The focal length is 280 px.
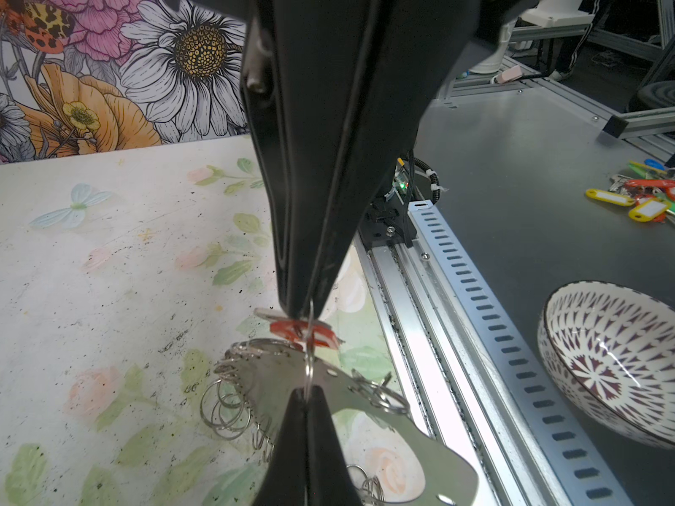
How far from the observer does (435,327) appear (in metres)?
0.303

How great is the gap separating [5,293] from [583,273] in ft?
2.227

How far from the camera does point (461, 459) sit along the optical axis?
22.7 cm

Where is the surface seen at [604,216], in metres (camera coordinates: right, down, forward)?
(0.345, -0.046, 0.410)

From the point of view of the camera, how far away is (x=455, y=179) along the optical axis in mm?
464

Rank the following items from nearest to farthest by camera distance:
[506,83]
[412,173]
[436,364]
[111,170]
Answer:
[436,364], [412,173], [111,170], [506,83]

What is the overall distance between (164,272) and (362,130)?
1.165ft

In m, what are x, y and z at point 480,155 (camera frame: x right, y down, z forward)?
(0.240, -0.157, 0.509)

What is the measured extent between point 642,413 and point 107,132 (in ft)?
2.873

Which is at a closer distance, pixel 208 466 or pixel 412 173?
pixel 208 466

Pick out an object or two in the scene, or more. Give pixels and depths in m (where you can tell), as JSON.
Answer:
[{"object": "table", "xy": [44, 285], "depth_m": 0.316}, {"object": "thin silver ring", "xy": [310, 350]}, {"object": "keys", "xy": [285, 328]}, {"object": "patterned bowl", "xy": [631, 372], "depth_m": 0.258}, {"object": "grey keyring", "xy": [394, 402]}]

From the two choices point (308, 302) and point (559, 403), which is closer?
point (308, 302)

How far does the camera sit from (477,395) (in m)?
0.263

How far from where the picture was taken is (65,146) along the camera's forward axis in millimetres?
565

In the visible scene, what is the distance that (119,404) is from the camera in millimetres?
240

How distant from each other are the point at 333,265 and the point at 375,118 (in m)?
0.034

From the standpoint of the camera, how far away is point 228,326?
0.292 metres

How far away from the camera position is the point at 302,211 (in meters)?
0.066
